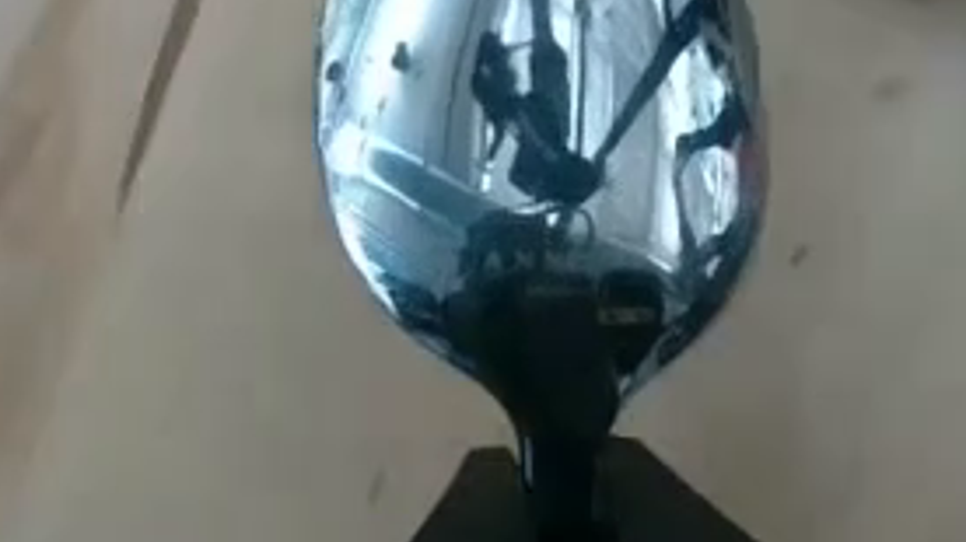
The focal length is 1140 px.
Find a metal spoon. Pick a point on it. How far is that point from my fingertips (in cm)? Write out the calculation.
Where the fingertips would meet: at (538, 491), depth: about 11.0 cm
Metal spoon: at (537, 57), depth: about 9.8 cm
Forward = object depth - fingertip depth = 9.8 - 11.0 = -1.2 cm
Right of the fingertips: about -0.1 cm
Down from the fingertips: about -4.0 cm
Distance = sqrt(forward^2 + right^2 + down^2) = sqrt((-1.2)^2 + (-0.1)^2 + (-4.0)^2) = 4.2 cm
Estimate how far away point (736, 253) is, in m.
0.102
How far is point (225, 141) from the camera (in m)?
0.127
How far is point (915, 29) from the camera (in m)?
0.128
